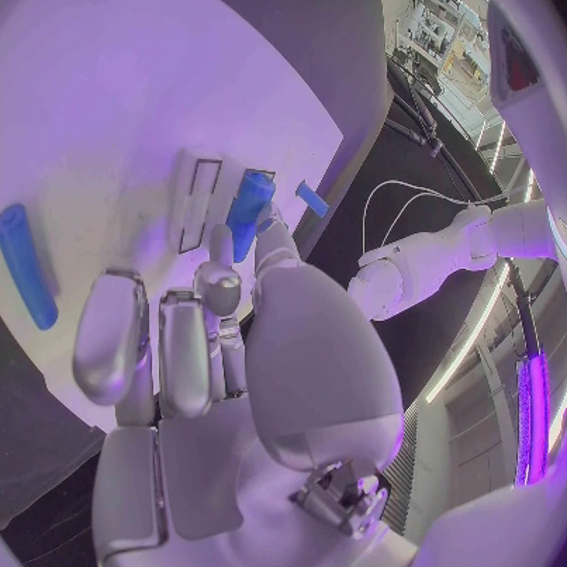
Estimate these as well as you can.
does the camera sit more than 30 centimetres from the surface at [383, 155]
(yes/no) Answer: yes
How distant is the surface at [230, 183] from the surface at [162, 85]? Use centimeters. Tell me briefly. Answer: My estimate is 6.9 centimetres.
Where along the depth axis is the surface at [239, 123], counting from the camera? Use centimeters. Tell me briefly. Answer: It's about 10.7 centimetres away.
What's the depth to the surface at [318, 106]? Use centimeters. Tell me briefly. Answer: It's roughly 17.0 centimetres from the lens.
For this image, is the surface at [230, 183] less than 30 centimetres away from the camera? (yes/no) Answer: yes
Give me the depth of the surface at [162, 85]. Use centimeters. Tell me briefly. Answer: Approximately 5.5 centimetres.
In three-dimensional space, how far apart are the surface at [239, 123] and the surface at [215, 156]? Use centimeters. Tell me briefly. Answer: Just about 2.9 centimetres.
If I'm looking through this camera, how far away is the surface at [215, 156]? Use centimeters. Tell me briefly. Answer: 9.9 centimetres.
